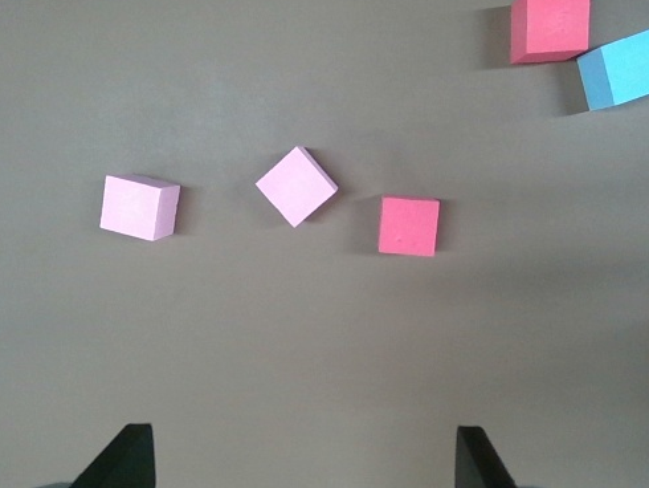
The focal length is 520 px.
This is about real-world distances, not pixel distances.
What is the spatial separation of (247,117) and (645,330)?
540 mm

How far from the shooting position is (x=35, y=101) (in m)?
0.623

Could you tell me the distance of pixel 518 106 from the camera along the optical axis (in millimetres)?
575

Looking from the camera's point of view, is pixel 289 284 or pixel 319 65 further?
pixel 289 284

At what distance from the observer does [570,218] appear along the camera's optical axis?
0.590 metres

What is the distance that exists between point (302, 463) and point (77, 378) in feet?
1.051

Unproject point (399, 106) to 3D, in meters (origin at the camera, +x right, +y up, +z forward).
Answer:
(0.085, 0.156, 0.587)

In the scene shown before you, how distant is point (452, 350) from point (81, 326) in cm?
47.6

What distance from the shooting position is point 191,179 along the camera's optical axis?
62.3 centimetres

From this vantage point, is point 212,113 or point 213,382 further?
point 213,382

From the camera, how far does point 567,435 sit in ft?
2.081

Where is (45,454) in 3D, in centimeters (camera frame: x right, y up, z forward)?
(-38.6, -29.1, 70.5)

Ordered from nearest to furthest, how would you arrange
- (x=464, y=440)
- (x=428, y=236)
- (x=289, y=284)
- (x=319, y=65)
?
1. (x=464, y=440)
2. (x=428, y=236)
3. (x=319, y=65)
4. (x=289, y=284)

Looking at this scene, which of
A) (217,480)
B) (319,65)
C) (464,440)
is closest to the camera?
(464,440)

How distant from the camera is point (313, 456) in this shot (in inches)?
26.39

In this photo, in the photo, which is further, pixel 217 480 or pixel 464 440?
pixel 217 480

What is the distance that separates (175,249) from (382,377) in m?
0.303

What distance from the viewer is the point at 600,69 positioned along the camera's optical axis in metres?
0.517

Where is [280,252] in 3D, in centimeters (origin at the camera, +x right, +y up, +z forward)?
(-5.4, -1.1, 62.8)

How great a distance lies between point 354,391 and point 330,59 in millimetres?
404

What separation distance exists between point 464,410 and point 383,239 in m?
0.260

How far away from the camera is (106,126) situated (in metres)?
0.621

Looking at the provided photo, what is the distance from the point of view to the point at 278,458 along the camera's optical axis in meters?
0.675
